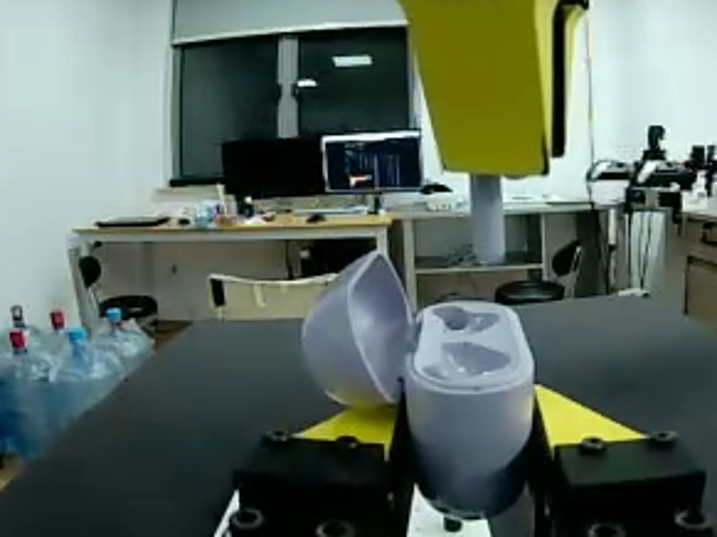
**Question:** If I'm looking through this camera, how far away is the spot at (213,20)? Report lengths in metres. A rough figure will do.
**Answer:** 2.8

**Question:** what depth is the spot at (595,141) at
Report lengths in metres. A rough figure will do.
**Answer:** 2.7

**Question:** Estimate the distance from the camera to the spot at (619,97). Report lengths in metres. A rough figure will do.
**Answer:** 2.6

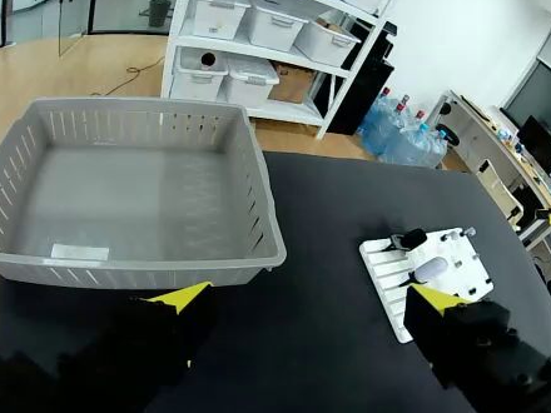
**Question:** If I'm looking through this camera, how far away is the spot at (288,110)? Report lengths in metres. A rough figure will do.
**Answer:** 1.7

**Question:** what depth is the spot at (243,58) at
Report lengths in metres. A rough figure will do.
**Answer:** 1.5

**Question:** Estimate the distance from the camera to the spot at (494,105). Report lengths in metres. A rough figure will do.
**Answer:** 2.1

